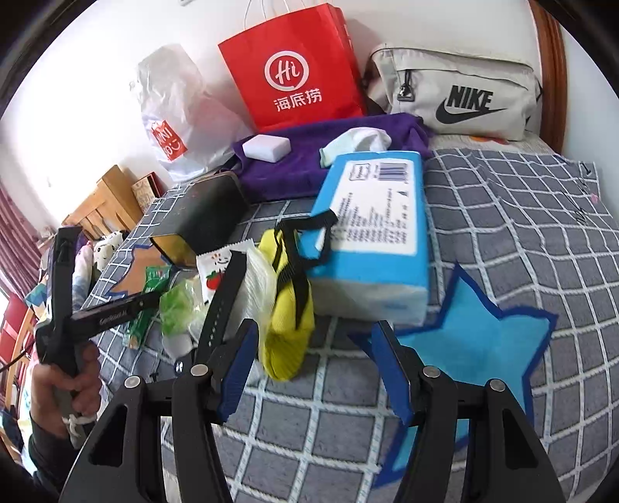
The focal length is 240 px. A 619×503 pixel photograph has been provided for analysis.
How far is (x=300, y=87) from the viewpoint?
0.352m

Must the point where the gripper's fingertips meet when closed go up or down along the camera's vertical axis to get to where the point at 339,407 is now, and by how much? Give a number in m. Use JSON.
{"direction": "down", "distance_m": 0.058}

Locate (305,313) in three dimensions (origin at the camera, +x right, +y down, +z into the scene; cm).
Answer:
(-0.5, 2.8, 13.2)

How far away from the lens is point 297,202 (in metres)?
0.295

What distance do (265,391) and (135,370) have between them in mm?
170

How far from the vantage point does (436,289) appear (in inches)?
6.68

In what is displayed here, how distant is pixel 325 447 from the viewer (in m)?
0.119

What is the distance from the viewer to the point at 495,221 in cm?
18.5

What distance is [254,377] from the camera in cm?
16.3

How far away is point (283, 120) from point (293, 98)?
57mm

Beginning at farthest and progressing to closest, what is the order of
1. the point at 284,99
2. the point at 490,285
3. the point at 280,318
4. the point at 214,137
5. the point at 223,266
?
the point at 214,137 > the point at 284,99 > the point at 223,266 > the point at 490,285 > the point at 280,318

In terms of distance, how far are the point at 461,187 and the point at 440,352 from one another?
20.1 cm

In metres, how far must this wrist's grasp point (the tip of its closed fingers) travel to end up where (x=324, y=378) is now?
0.047

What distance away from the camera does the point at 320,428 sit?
0.129 m

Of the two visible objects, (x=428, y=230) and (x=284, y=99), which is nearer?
(x=428, y=230)

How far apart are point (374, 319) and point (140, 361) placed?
0.251 metres

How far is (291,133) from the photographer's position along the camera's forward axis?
418 mm

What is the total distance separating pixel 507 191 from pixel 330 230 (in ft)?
0.794

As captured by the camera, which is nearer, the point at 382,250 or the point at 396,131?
the point at 382,250

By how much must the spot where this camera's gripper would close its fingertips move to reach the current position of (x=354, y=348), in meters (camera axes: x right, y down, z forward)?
(0.027, 0.023, 0.029)

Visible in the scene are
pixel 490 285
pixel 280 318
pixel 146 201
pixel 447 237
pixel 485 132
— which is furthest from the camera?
pixel 146 201

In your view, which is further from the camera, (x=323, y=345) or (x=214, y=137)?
(x=214, y=137)

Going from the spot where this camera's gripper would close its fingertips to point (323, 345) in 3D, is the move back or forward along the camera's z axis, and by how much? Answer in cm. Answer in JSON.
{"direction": "forward", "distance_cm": 3.7}

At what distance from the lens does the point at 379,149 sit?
0.270m

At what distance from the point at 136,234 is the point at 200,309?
36.9 centimetres

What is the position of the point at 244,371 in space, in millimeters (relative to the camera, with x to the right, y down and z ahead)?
(-28, 43, 86)

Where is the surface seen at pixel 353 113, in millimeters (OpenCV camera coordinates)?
(73, -280, 378)
